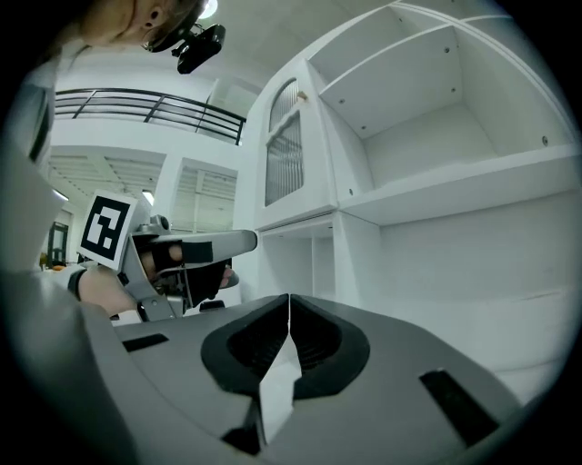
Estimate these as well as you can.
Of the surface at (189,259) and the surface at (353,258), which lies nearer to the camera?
surface at (189,259)

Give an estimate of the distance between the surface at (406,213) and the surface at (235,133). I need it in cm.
271.1

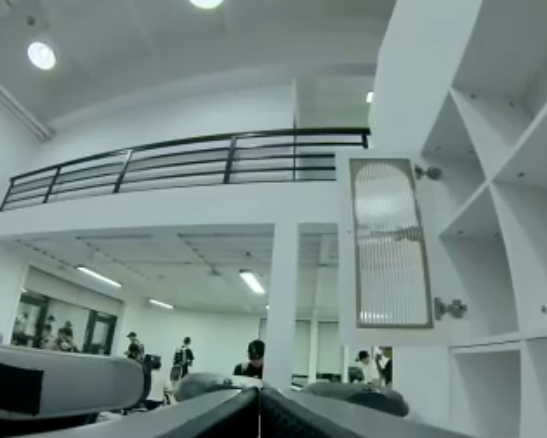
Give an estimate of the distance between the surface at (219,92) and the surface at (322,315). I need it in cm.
410.3

